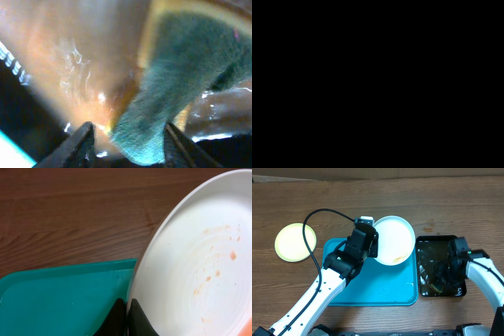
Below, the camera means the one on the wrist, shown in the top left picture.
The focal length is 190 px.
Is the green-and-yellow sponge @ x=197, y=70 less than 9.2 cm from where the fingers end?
yes
